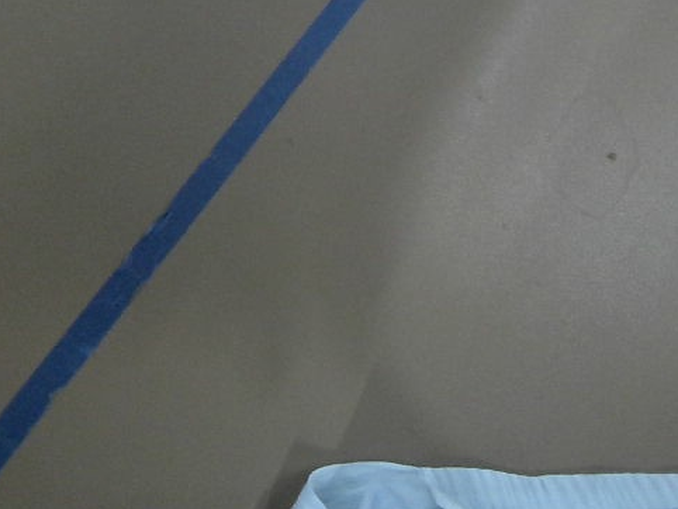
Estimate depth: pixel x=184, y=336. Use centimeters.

21.4 centimeters from the camera.

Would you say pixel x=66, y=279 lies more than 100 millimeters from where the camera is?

yep

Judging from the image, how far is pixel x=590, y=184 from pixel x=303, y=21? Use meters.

About 0.128 meters apart.

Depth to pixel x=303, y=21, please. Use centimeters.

Roughly 23.8 centimeters from the viewpoint.

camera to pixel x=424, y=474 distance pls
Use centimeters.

Maybe 22.3 centimeters.

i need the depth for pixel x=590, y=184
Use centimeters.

Somewhere near 25.5 centimeters.

